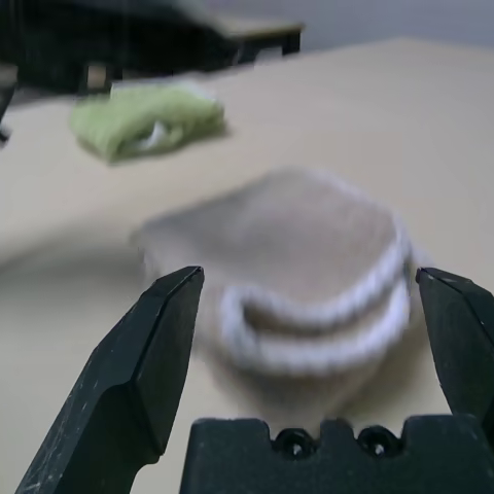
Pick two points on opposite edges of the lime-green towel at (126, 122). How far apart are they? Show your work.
Physical size ≈ 17.3 cm
Edge pixels: (74, 132), (221, 105)
Apparent size = √((221 − 74)² + (132 − 105)²) = 149 px
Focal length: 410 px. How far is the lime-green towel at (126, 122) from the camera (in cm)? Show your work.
Distance from the camera = focal length × physical size / apparent size = 410 × 17.3 / 149 = 47.6 cm
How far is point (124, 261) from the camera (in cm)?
30.5
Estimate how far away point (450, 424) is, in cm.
6.3
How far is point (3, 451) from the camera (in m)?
0.188
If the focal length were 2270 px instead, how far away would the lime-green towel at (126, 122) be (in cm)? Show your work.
Distance from the camera = focal length × physical size / apparent size = 2270 × 17.3 / 149 = 263.6 cm
